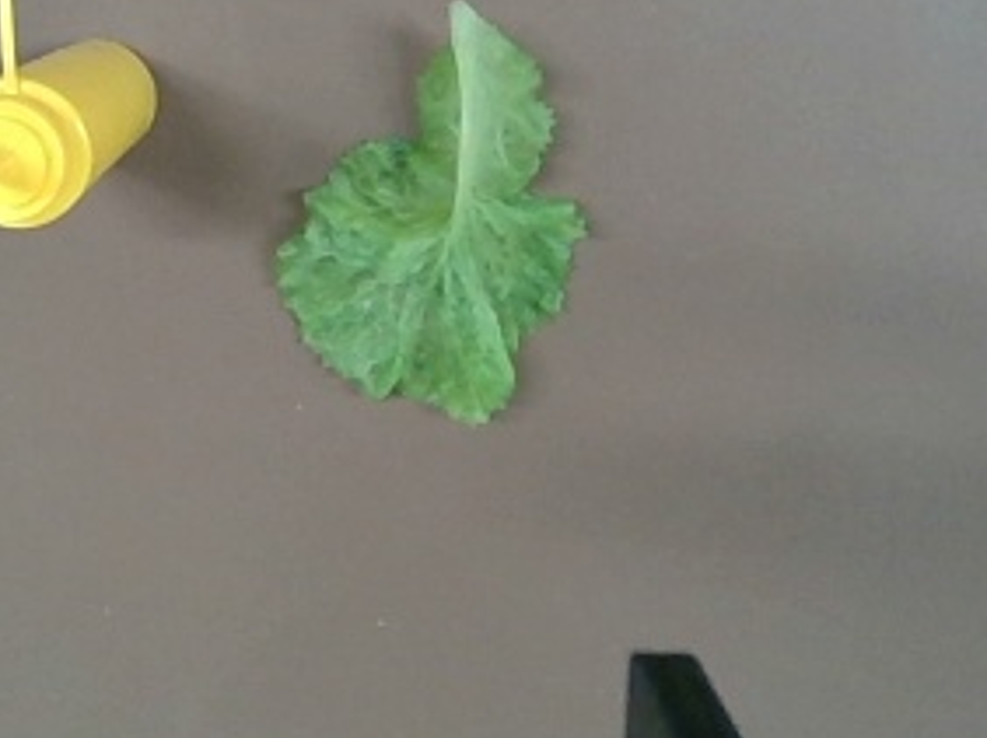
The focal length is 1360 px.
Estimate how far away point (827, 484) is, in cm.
57.8
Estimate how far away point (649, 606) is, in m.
0.592
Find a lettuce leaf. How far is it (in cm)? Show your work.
Pixel: (435, 239)
Edge pixels: (345, 380), (552, 111)
Apparent size = √((552 − 345)² + (380 − 111)²) = 339 px
Real size ≈ 14.3 cm
Distance from the camera = focal length × real size / apparent size = 1360 × 14.3 / 339 = 57.4 cm
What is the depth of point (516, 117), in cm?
53.0
